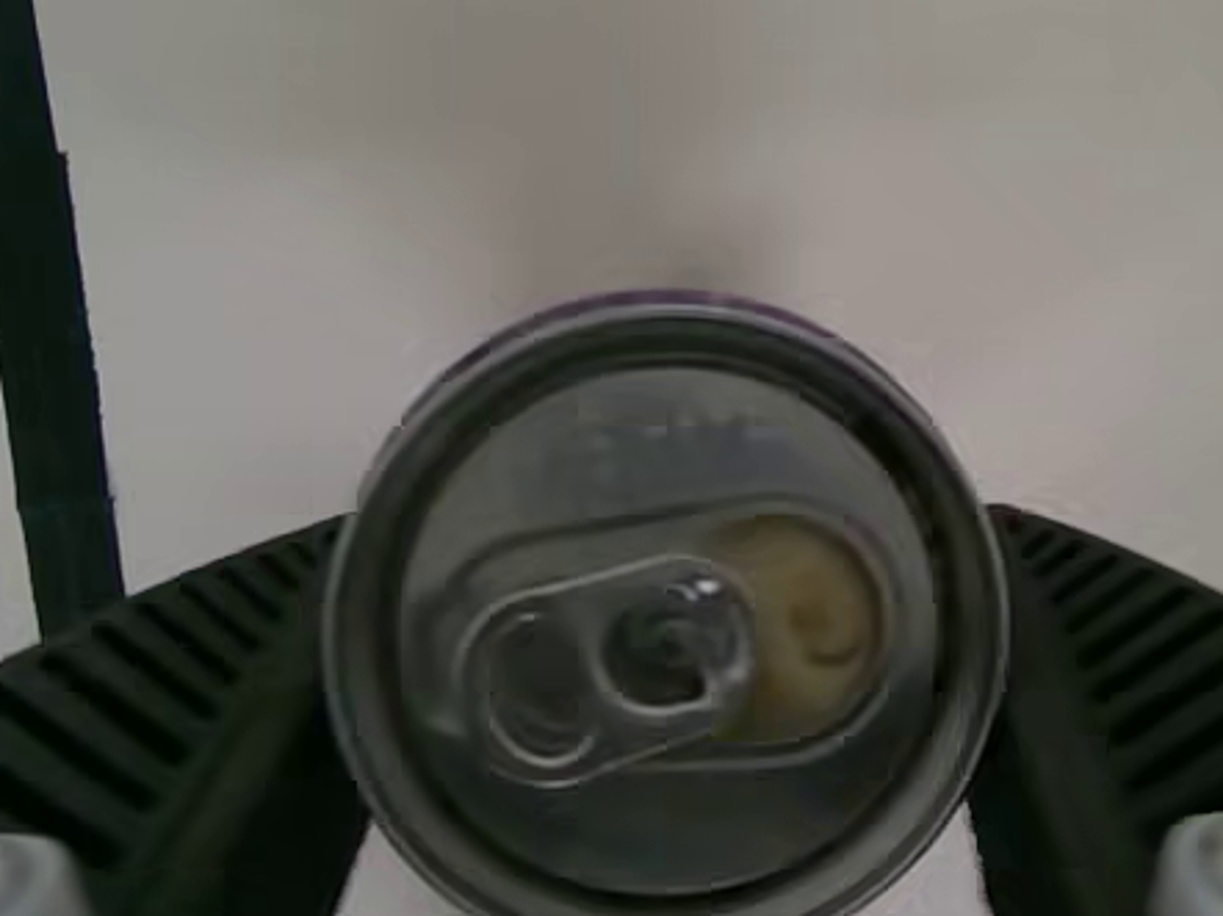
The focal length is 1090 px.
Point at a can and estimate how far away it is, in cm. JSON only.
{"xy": [665, 615], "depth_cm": 8.5}
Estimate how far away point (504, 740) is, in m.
0.09
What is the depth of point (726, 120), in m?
0.23
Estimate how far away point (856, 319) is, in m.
0.24
